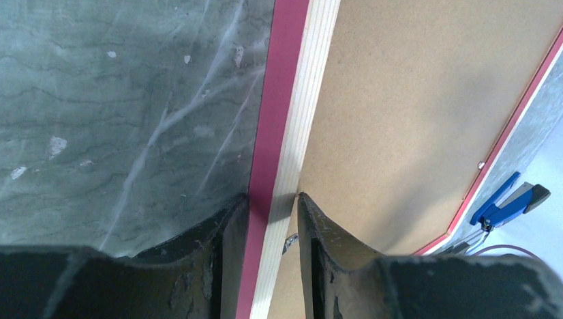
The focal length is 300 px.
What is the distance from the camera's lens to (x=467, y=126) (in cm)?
25.5

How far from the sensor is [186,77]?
10.5 centimetres

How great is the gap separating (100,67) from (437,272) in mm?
100

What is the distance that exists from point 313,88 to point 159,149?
66 mm

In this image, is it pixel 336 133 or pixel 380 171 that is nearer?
pixel 336 133

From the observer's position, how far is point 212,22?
10.1cm

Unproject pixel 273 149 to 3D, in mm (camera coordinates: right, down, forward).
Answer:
(-4, -5, 132)

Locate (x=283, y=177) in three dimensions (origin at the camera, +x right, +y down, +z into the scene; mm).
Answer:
(1, 8, 138)

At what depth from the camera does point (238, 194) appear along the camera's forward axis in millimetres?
136

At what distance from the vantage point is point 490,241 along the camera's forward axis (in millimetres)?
720

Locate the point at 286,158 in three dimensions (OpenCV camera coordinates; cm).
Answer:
(0.2, 0.0, 13.4)

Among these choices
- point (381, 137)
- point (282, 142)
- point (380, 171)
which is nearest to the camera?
point (282, 142)

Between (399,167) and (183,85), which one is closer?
(183,85)

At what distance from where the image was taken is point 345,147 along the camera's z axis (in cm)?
16.4

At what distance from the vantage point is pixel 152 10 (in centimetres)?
8.9

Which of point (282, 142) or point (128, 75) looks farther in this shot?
point (282, 142)

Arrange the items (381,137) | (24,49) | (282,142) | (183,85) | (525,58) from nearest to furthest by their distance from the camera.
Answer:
(24,49) → (183,85) → (282,142) → (381,137) → (525,58)

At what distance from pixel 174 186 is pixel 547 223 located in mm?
821

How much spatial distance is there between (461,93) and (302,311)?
0.21m

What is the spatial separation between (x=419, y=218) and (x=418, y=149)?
11.0 cm

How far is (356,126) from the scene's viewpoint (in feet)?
0.53

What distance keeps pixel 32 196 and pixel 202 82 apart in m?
0.07

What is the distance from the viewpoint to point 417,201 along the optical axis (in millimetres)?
270
